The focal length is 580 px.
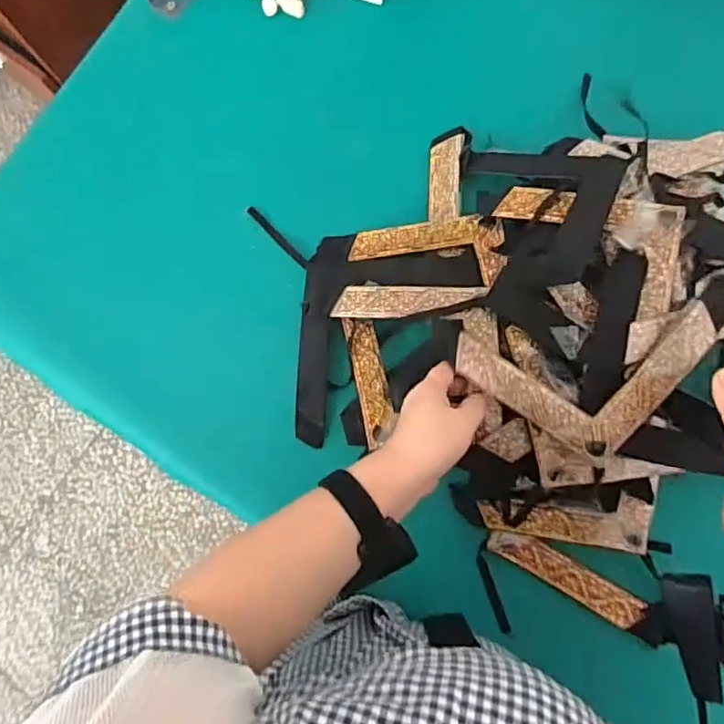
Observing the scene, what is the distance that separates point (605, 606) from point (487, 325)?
10.64 inches

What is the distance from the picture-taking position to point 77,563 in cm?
123.6

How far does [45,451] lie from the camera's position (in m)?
1.24

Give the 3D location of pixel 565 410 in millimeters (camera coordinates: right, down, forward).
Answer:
(161, 37, 485)

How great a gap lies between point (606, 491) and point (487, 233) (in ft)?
0.83

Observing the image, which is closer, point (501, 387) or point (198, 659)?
point (198, 659)

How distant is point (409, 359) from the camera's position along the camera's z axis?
0.55 metres

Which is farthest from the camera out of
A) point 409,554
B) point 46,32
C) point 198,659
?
point 46,32

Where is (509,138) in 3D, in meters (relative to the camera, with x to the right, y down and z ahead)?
(0.149, -0.230, 0.591)

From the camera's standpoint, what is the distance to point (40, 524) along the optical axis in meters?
1.23

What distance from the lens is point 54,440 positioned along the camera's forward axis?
1.25 meters

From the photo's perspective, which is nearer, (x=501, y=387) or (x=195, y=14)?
(x=501, y=387)

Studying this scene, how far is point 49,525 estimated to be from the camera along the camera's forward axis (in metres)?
1.23

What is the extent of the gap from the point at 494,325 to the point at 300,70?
0.34 metres

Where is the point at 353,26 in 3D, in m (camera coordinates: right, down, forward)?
(-0.010, -0.364, 0.602)

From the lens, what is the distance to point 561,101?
602mm

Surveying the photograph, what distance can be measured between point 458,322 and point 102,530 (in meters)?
1.04

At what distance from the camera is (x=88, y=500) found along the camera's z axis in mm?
1241

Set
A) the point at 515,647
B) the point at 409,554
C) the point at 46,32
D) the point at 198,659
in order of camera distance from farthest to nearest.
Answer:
1. the point at 46,32
2. the point at 515,647
3. the point at 409,554
4. the point at 198,659

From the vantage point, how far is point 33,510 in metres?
1.23

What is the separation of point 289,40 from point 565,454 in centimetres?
49.5
